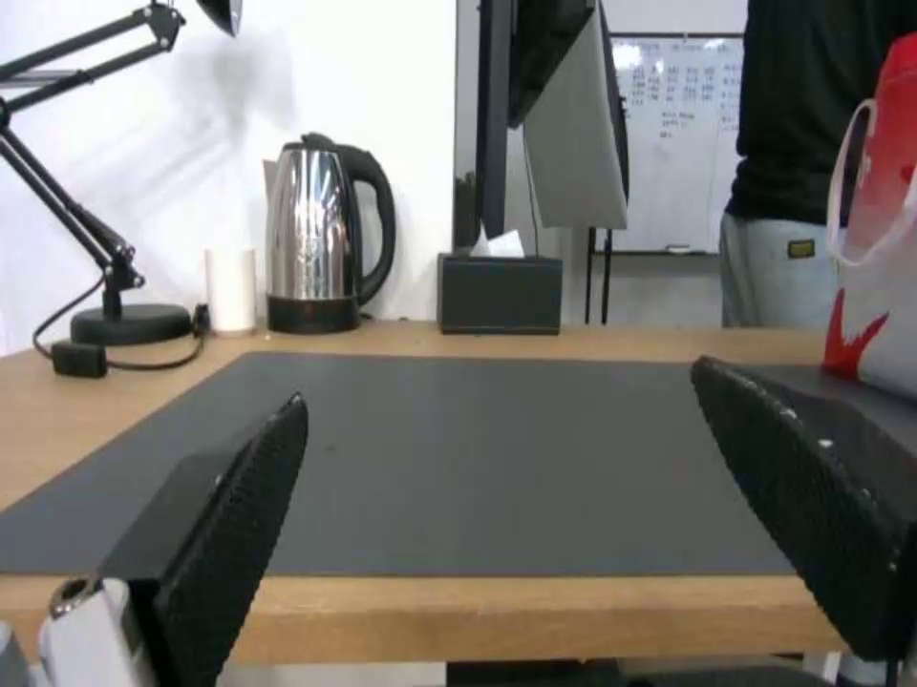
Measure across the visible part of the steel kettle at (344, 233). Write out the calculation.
Real size ≈ 19.9 cm
Opposite edges: (266, 233), (395, 233)
Apparent size = 395 - 266 = 129 px
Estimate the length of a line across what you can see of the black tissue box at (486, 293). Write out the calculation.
Real size ≈ 20.3 cm
Opposite edges: (437, 293), (560, 295)
Apparent size = √((560 - 437)² + (295 - 293)²) = 123 px
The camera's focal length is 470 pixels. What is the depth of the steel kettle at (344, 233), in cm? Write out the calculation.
Distance = focal length × real size / apparent size = 470 × 19.9 / 129 = 72.5 cm
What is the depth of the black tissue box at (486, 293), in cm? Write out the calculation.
Distance = focal length × real size / apparent size = 470 × 20.3 / 123 = 77.6 cm
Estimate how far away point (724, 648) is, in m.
0.205
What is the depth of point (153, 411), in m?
0.394
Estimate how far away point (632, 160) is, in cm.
261.8
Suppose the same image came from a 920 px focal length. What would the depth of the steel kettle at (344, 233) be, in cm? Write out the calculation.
Distance = focal length × real size / apparent size = 920 × 19.9 / 129 = 141.9 cm
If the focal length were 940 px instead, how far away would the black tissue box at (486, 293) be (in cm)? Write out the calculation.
Distance = focal length × real size / apparent size = 940 × 20.3 / 123 = 155.1 cm
